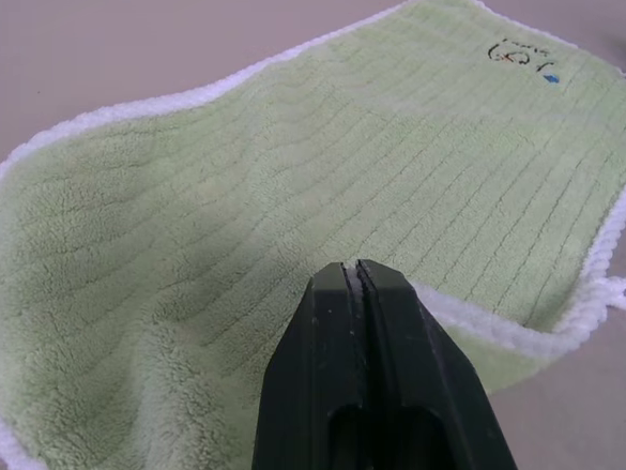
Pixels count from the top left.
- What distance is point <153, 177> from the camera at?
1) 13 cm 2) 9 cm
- 1
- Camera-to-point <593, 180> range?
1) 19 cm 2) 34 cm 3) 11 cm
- 1
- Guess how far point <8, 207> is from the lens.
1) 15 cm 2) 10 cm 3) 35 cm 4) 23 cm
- 2
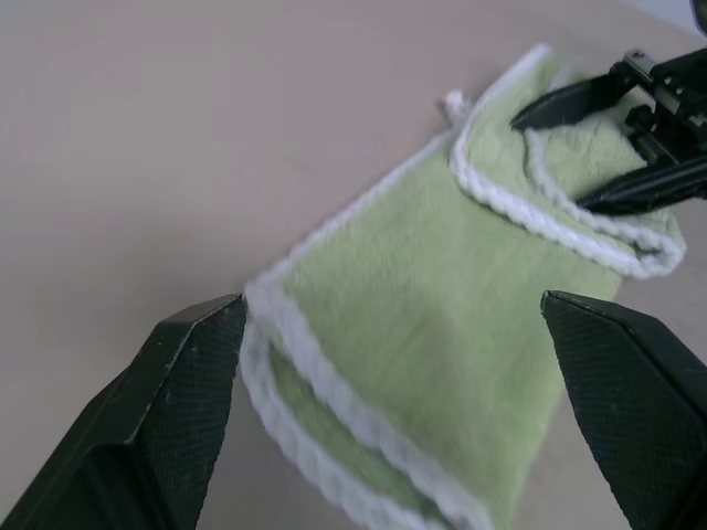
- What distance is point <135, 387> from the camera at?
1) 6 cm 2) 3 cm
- 1
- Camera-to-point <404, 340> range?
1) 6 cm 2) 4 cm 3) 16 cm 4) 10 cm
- 3
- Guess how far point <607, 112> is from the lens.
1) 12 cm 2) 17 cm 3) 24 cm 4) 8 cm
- 3
